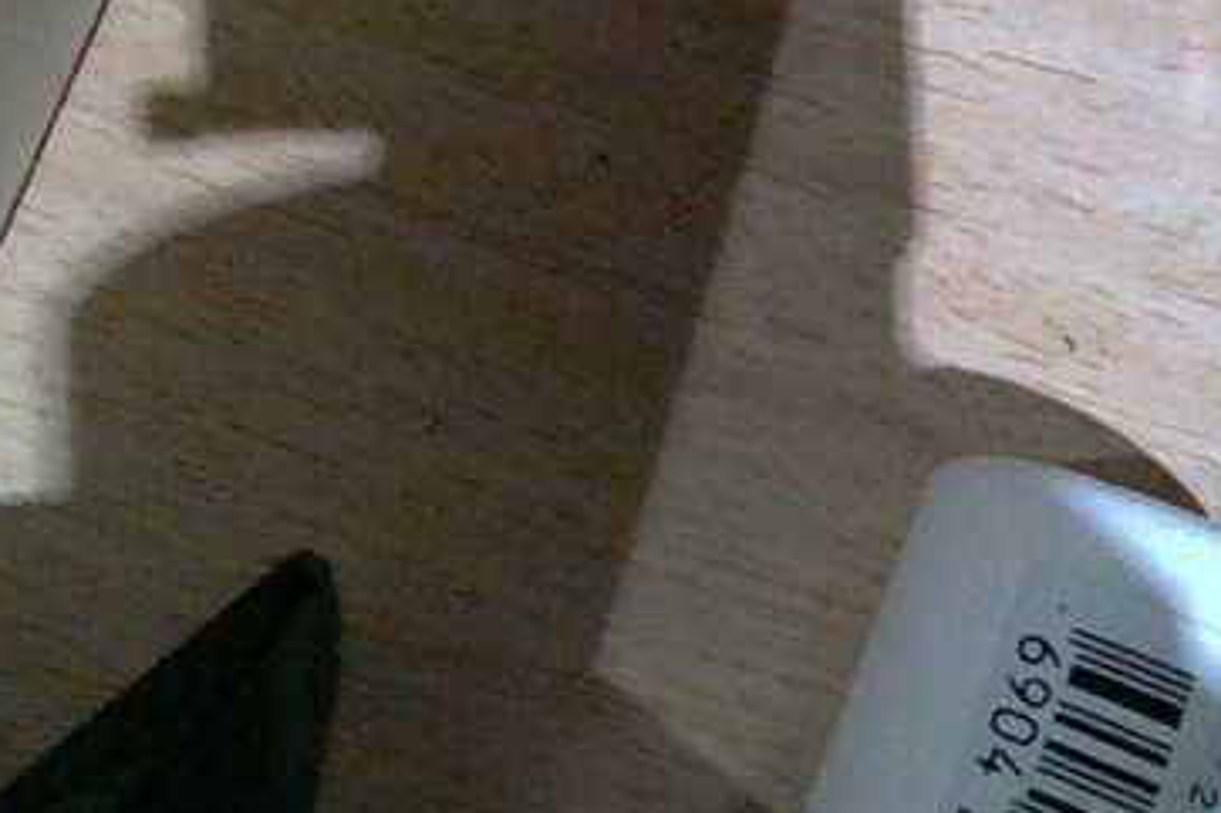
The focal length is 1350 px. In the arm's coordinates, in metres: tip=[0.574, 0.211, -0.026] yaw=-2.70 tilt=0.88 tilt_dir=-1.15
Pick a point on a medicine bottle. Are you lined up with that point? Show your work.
Medicine bottle: pixel (1057, 801)
Spot straight below the gripper: (811, 622)
Error right in the picture ≈ 0.012 m
Error up in the picture ≈ -0.014 m
Picture right, in the arm's axes = (cos(yaw), sin(yaw)) = (cos(-2.70), sin(-2.70)) = (-0.904, -0.427)
Picture up, in the arm's axes = (-sin(yaw), cos(yaw)) = (0.427, -0.904)
Move = error right × picture right + error up × picture up = 0.012 × (-0.904, -0.427) + (-0.014) × (0.427, -0.904) = (-0.017, 0.008) m
New position = tip + move = (0.574, 0.211) + (-0.017, 0.008) = (0.557, 0.219) m
Length of the move = √((-0.017)² + 0.008²) = 0.019 m
Lined up (within 0.02 m)? 0.019 < 0.02, so yes
